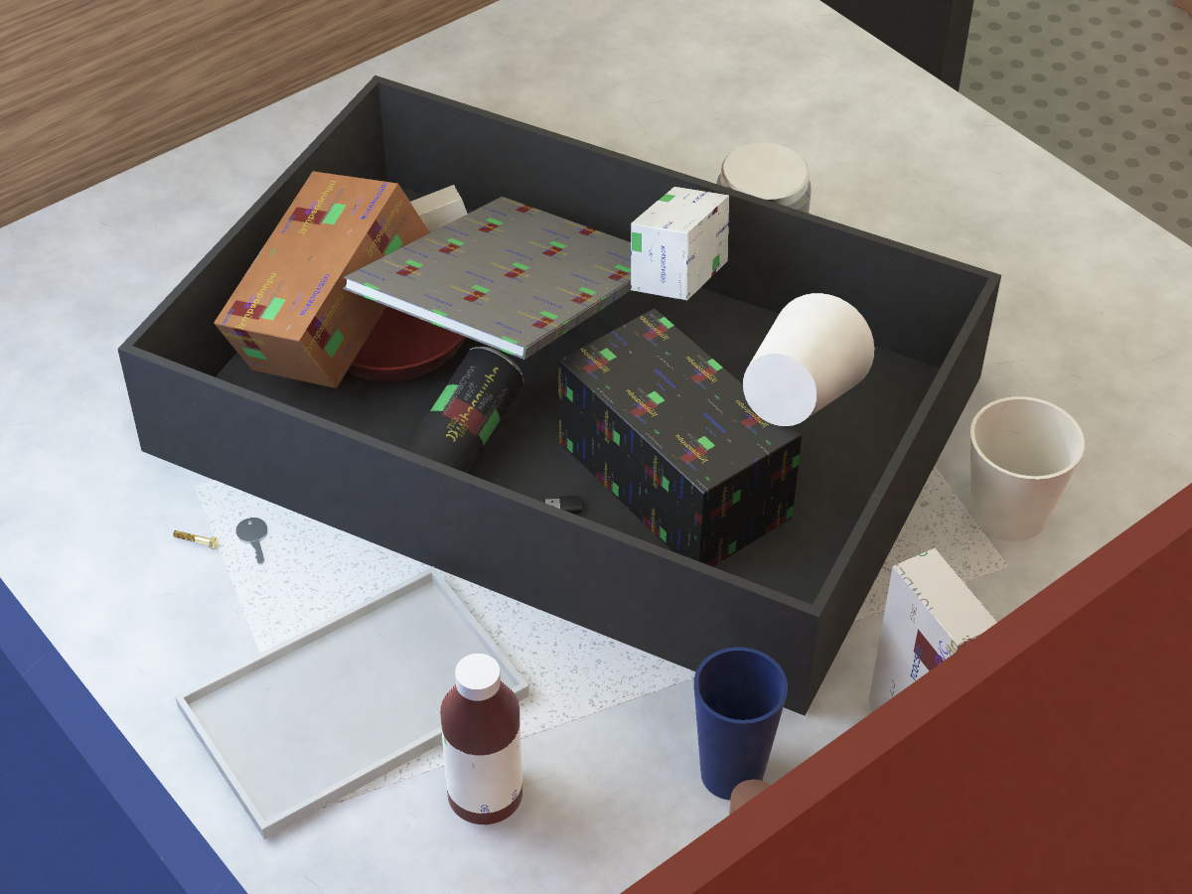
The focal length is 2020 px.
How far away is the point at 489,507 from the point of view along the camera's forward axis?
151.9cm

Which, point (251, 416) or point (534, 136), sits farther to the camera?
point (534, 136)

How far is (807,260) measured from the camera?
5.734 ft

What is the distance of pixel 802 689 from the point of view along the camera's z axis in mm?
1494

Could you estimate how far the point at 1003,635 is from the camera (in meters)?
0.986

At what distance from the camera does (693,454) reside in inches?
61.25

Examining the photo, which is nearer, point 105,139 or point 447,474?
point 447,474

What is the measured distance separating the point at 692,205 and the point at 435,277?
22.8cm

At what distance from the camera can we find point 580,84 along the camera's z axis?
203.7 centimetres

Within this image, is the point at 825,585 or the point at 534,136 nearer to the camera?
the point at 825,585

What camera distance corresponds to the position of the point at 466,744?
1.377 metres

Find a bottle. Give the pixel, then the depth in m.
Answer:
(482, 743), 1.374 m

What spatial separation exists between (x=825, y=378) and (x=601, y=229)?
1.172 ft

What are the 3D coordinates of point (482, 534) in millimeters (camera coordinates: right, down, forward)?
(-87, 67, 1548)

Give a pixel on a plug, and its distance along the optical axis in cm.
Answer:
(567, 504), 164.1 cm

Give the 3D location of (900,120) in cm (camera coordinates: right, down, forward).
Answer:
(30.1, -32.3, 200.1)

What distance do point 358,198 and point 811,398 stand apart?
1.369 feet

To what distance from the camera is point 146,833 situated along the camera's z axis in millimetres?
875

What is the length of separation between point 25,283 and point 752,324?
65.9cm
